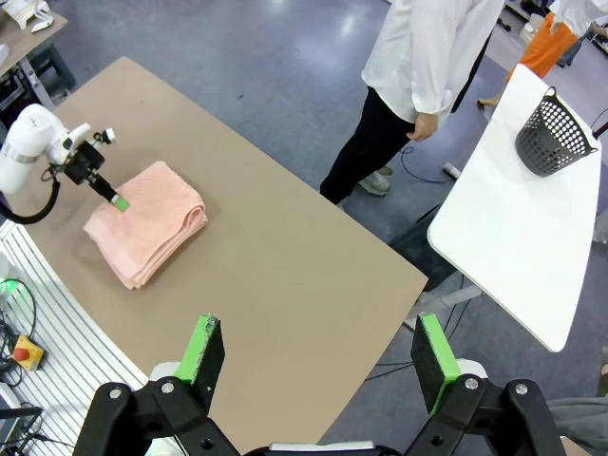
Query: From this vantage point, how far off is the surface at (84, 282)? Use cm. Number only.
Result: 69.4
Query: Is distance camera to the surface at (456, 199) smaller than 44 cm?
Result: No
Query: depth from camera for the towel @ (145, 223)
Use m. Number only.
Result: 0.709
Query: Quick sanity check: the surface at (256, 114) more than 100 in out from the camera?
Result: No
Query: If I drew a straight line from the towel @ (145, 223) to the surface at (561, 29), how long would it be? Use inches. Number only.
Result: 106.0
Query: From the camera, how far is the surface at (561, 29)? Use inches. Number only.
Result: 61.9
